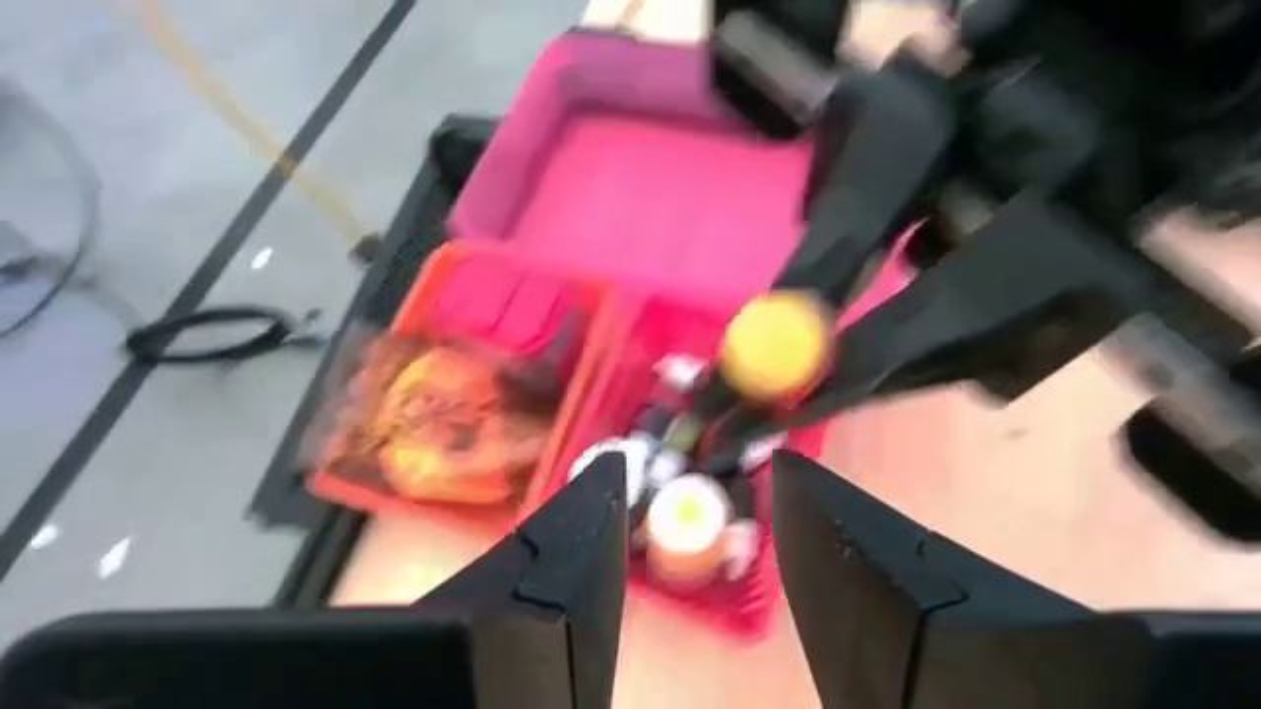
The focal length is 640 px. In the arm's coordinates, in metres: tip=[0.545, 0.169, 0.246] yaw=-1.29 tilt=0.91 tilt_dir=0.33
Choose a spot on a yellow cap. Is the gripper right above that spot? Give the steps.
Yellow cap: pixel (773, 341)
Spot straight below the gripper: (693, 658)
Error right in the image: about 0.017 m
Error up in the image: about 0.029 m
Image right, in the arm's axes = (cos(yaw), sin(yaw)) = (cos(-1.29), sin(-1.29)) = (0.277, -0.961)
Image up, in the arm's axes = (-sin(yaw), cos(yaw)) = (0.961, 0.277)
Move = error right * image right + error up * image up = 0.017 * (0.277, -0.961) + 0.029 * (0.961, 0.277) = (0.033, -0.008) m
Goal = tip + move = (0.545, 0.169) + (0.033, -0.008) = (0.578, 0.161) m
Distance to move = sqrt(0.033^2 + (-0.008)^2) = 0.034 m
Lined up (within 0.02 m)? 0.034 >= 0.02, so no
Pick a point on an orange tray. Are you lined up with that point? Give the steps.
Orange tray: pixel (456, 404)
Spot straight below the gripper: (693, 658)
Error right in the image: about -0.120 m
Error up in the image: about 0.118 m
Image right, in the arm's axes = (cos(yaw), sin(yaw)) = (cos(-1.29), sin(-1.29)) = (0.277, -0.961)
Image up, in the arm's axes = (-sin(yaw), cos(yaw)) = (0.961, 0.277)
Move = error right * image right + error up * image up = -0.120 * (0.277, -0.961) + 0.118 * (0.961, 0.277) = (0.080, 0.148) m
Goal = tip + move = (0.545, 0.169) + (0.080, 0.148) = (0.625, 0.317) m
Distance to move = sqrt(0.080^2 + 0.148^2) = 0.168 m
Lined up (within 0.02 m)? 0.168 >= 0.02, so no
